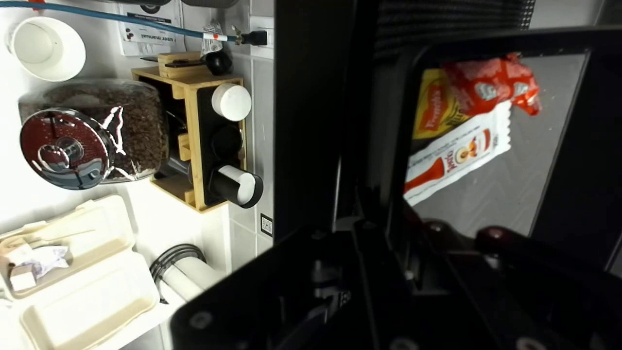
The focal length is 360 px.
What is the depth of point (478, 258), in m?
0.10
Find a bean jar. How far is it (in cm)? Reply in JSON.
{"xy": [122, 141], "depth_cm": 55.8}
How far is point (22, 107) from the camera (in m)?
0.53
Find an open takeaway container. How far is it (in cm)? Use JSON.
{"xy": [83, 311], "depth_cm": 74.7}
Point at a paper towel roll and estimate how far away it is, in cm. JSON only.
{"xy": [194, 277], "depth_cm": 82.8}
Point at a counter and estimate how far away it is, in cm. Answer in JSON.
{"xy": [182, 216], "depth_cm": 89.6}
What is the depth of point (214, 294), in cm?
9.2
